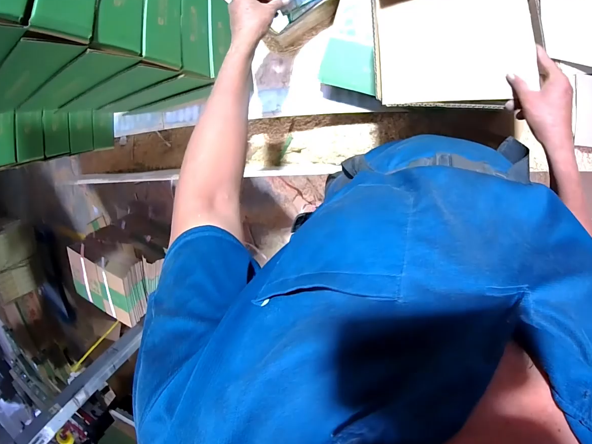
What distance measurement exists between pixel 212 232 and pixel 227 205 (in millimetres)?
79

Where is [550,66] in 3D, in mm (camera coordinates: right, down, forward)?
(312, -190, 251)

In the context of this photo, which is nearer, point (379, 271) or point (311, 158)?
point (379, 271)

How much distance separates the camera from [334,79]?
547 millimetres

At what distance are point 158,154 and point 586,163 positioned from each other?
123.5cm

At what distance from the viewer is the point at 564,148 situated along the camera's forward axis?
25.2 cm

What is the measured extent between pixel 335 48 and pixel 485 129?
0.349m

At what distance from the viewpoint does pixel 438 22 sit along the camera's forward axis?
0.342 m

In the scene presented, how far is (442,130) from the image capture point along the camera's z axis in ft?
1.888

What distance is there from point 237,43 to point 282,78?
24.6cm

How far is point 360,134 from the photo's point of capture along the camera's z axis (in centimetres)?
66.5

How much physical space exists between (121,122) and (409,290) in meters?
0.885

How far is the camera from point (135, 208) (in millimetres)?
1613

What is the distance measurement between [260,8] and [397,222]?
1.342 ft

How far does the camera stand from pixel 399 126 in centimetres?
60.9

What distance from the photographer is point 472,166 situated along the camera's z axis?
0.831 feet

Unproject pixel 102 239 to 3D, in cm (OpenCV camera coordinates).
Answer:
(-94.3, 10.9, 129.1)

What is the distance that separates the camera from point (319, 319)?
16.9 centimetres

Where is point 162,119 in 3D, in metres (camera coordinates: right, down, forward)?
(-0.360, -0.254, 0.728)
